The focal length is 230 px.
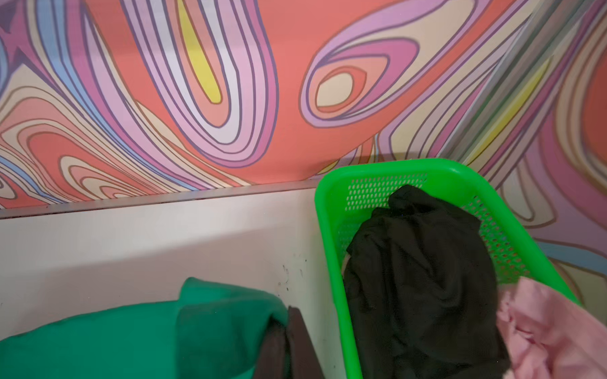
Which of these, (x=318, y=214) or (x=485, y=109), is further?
(x=485, y=109)

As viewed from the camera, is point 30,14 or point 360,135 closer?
point 30,14

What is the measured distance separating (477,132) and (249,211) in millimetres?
441

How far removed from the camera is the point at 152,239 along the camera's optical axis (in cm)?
40.2

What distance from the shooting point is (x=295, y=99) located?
376 millimetres

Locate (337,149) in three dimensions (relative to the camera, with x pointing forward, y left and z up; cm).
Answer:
(46.9, -6.5, 7.5)

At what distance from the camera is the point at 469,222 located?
329 mm

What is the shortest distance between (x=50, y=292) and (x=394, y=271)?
1.782 feet

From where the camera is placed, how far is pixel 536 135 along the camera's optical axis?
367mm

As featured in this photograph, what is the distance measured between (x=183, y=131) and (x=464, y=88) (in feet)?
1.592

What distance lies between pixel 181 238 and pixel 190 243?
0.022 metres

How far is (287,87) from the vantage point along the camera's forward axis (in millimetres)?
360

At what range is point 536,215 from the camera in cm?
37.4

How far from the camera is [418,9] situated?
0.312m

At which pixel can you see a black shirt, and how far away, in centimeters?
(420, 281), 27.4 centimeters

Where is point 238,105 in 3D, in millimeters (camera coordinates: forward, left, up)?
(368, 110, 131)

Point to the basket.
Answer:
(329, 236)

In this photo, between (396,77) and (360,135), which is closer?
(396,77)

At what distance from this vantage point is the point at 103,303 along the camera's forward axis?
33.3 cm

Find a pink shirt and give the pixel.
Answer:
(560, 340)
